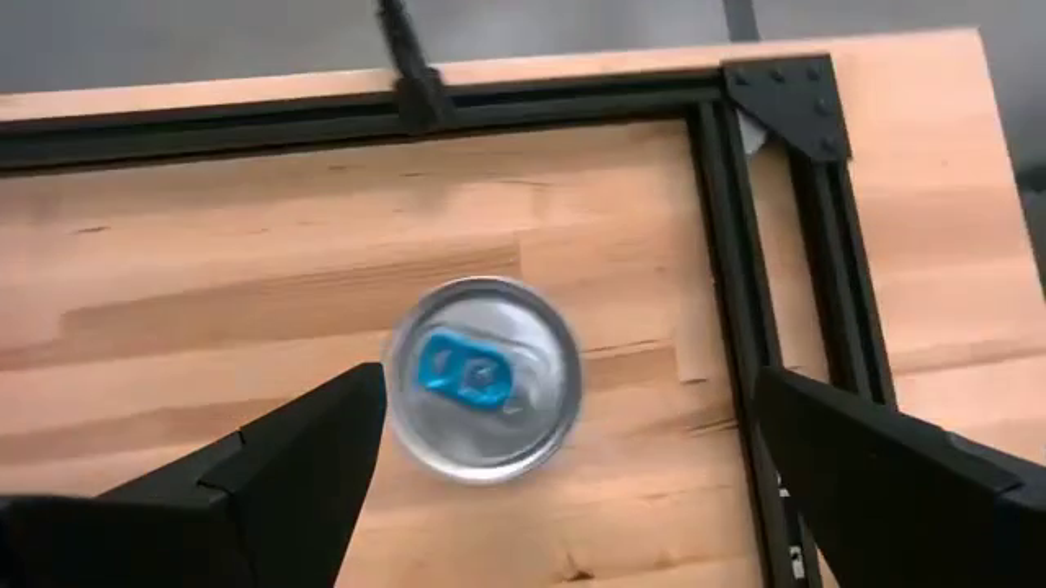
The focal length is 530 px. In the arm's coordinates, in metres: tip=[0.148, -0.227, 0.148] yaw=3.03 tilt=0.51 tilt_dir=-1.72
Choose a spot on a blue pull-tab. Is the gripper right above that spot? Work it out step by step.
Blue pull-tab: at (463, 368)
Spot straight below the gripper: (571, 382)
Gap right in the picture ~ -0.029 m
Gap up in the picture ~ 0.004 m
Picture right, in the arm's axes = (cos(yaw), sin(yaw)) = (cos(3.03), sin(3.03)) = (-0.994, 0.111)
Picture up, in the arm's axes = (-sin(yaw), cos(yaw)) = (-0.111, -0.994)
Move = gap right * picture right + gap up * picture up = -0.029 * (-0.994, 0.111) + 0.004 * (-0.111, -0.994) = (0.028, -0.007) m
Goal = tip + move = (0.148, -0.227) + (0.028, -0.007) = (0.176, -0.234) m
Distance to move = sqrt(0.028**2 + (-0.007)**2) = 0.029 m
Lined up (within 0.02 m)? 0.029 >= 0.02, so no
